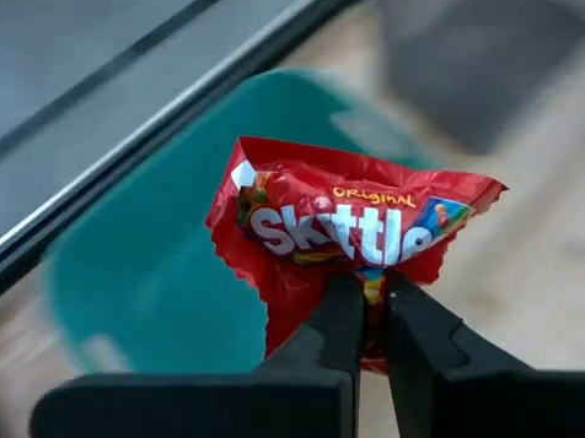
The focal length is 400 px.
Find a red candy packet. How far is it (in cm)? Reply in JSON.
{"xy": [322, 211], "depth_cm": 9.1}
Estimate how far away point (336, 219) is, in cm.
9.0
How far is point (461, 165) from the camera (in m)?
0.303
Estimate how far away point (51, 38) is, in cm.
149.4
